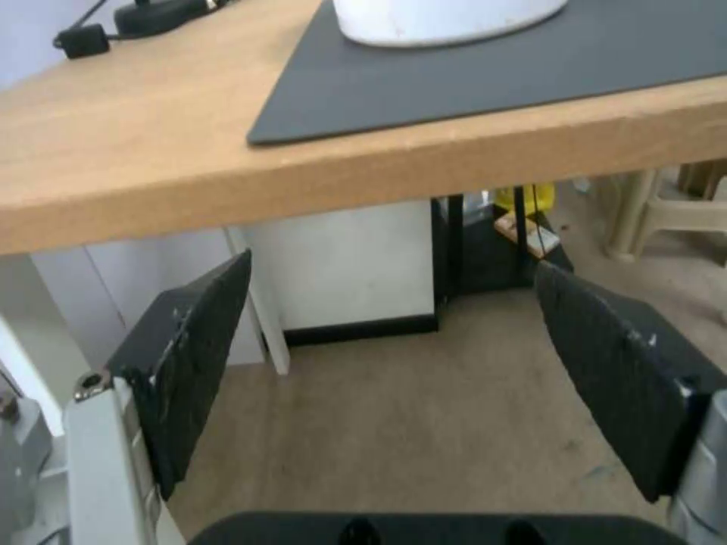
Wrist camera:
- which one closer to camera, the spot at <213, 316> or the spot at <609, 499>?
- The spot at <213, 316>.
- I need to know which is nearer the camera, the spot at <276, 303> or the spot at <126, 139>.
- The spot at <126, 139>.
- Give me the depth of the spot at <278, 125>. [metres] Round it.
- 0.22 m.
- Of the spot at <519, 94> and the spot at <212, 434>, which has the smaller depth?
- The spot at <519, 94>.
- Compute the norm of the vector from the spot at <213, 316> to the spot at <609, 499>. [metres] Round it.
- 0.92 m.
- I want to know how far the spot at <212, 434> is from the spot at <278, 125>. [metres] Round it.
- 0.99 m.
